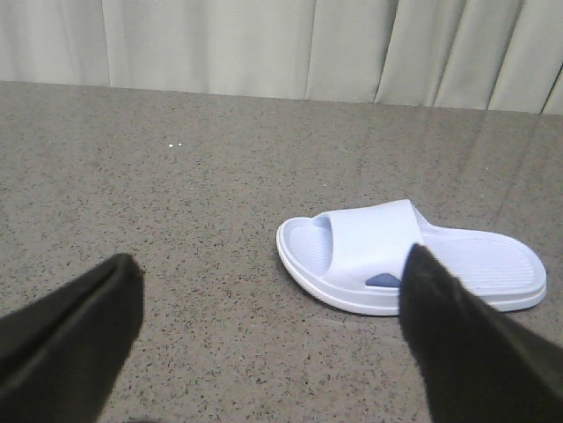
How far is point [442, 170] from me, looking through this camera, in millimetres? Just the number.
555
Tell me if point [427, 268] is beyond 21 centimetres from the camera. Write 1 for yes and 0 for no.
0
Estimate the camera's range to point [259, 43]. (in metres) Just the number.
0.675
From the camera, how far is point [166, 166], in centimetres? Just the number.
52.0
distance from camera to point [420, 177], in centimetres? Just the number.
53.7
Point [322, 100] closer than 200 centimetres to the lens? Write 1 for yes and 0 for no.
1
